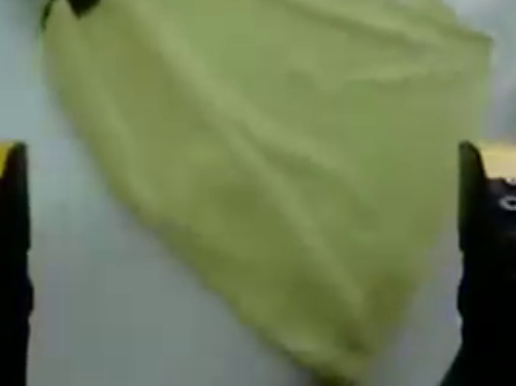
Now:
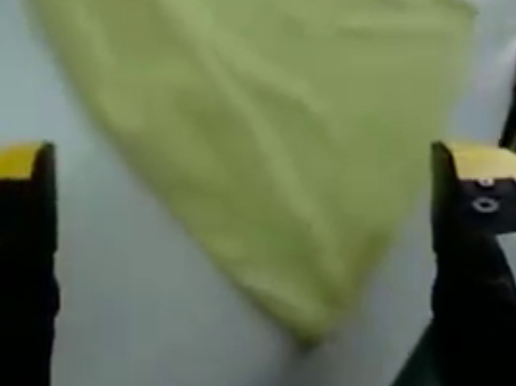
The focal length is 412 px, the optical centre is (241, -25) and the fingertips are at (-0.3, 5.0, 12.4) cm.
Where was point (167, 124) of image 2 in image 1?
[193, 200]
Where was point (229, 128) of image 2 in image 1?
[254, 199]
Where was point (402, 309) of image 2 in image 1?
[427, 346]
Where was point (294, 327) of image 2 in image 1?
[319, 370]
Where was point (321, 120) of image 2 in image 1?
[344, 181]
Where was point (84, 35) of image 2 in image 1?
[108, 123]
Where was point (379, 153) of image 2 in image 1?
[402, 205]
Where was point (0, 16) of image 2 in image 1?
[15, 98]
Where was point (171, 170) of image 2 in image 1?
[200, 245]
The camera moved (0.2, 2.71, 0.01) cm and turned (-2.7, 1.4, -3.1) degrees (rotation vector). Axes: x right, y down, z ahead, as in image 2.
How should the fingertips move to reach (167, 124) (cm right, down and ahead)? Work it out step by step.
In image 1: (193, 200)
Lens distortion: too large to triangulate
Estimated depth: about 16.1 cm
Right of the camera: about -3.1 cm
Down from the camera: about 6.2 cm
From the fingertips = (right, down, depth) - fingertips = (-3.1, 6.2, 16.1) - (-0.3, 5.0, 12.4) = (-2.8, 1.2, 3.7) cm
Is that point where the fingertips would close? no
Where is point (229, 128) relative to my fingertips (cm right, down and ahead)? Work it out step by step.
In image 1: (254, 199)
Lens distortion: too large to triangulate
Estimated depth: about 17.3 cm
Right of the camera: about -0.5 cm
Down from the camera: about 6.7 cm
From the fingertips = (right, down, depth) - fingertips = (-0.5, 6.7, 17.3) - (-0.3, 5.0, 12.4) = (-0.2, 1.7, 4.9) cm
Is that point where the fingertips would close? no
